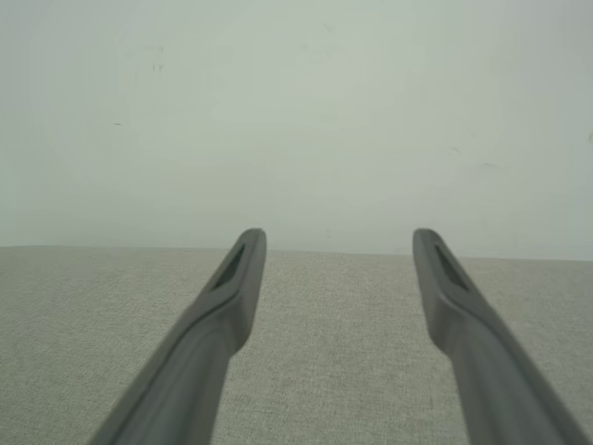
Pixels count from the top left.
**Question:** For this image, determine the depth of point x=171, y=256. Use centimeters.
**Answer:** 54 cm

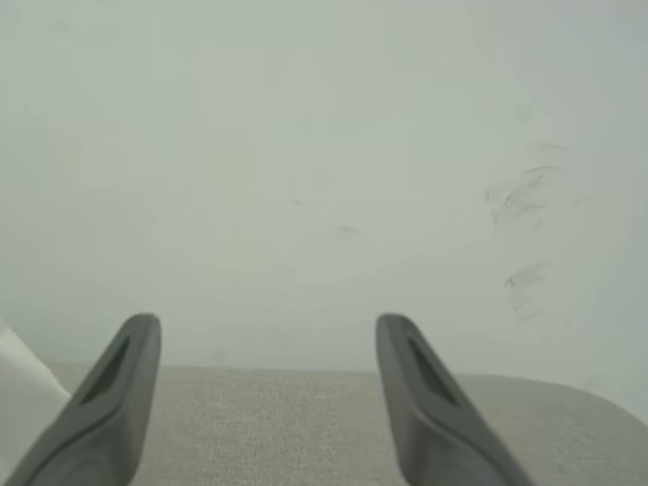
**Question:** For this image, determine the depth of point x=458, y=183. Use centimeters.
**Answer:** 60 cm

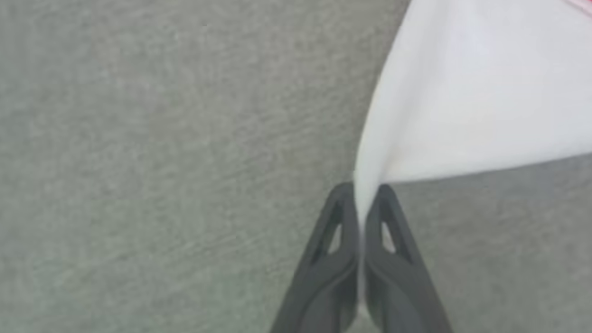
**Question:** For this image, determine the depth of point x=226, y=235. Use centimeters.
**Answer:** 14 cm

